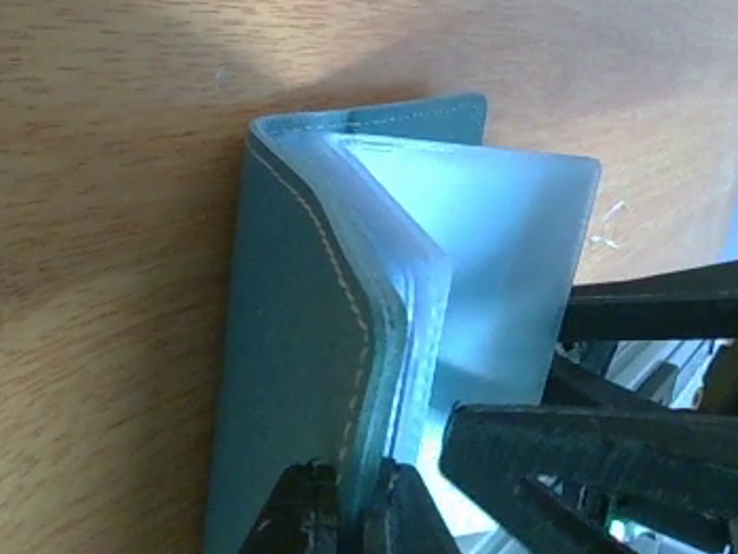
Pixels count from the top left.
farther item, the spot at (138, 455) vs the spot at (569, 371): the spot at (569, 371)
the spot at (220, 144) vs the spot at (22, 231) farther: the spot at (220, 144)
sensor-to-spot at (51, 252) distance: 11.7 centimetres
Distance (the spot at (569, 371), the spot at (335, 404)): 11.3 centimetres
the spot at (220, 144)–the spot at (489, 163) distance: 5.8 centimetres
